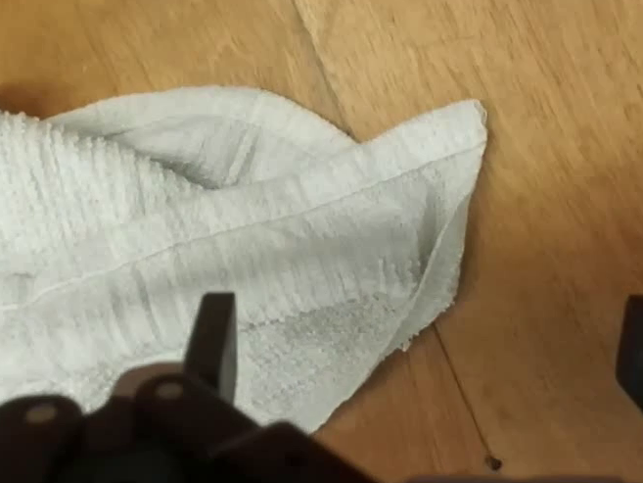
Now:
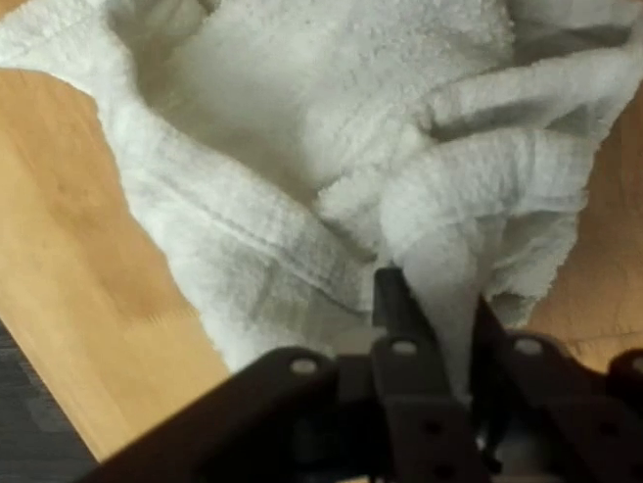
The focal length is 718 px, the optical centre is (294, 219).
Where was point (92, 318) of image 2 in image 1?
out of view
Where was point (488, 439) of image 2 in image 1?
on the gripper
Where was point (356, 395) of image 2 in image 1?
on the gripper
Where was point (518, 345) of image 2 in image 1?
on the gripper
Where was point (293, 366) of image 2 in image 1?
on the gripper
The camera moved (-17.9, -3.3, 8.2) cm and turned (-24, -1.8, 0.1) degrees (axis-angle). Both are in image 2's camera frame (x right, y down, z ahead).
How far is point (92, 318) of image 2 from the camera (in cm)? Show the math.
Same point in image 1: out of view, so can't triangulate
Estimated depth ~ 35.1 cm
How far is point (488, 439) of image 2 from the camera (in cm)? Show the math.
Same point in image 1: it moves with the camera, so can't triangulate
Estimated depth ~ 13.4 cm
